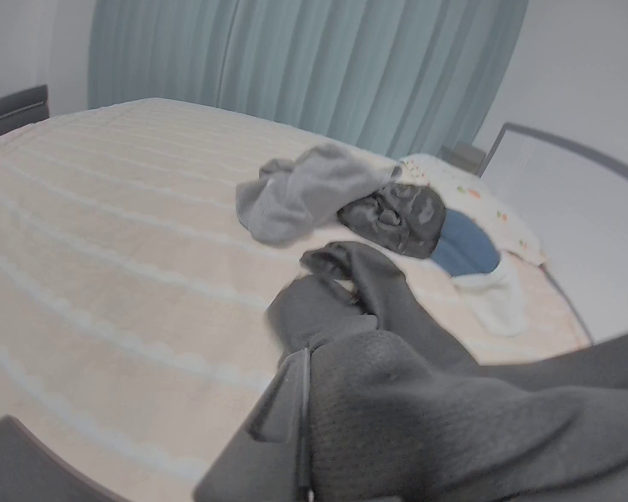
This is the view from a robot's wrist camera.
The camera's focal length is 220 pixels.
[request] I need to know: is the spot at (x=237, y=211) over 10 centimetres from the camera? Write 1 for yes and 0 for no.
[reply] 1
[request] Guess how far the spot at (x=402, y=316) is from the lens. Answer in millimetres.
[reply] 208
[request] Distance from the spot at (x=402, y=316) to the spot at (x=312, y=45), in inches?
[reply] 59.1
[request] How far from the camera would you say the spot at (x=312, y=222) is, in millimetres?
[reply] 313
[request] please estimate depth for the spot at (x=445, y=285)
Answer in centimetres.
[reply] 33.3
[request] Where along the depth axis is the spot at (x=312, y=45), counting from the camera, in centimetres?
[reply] 99.3
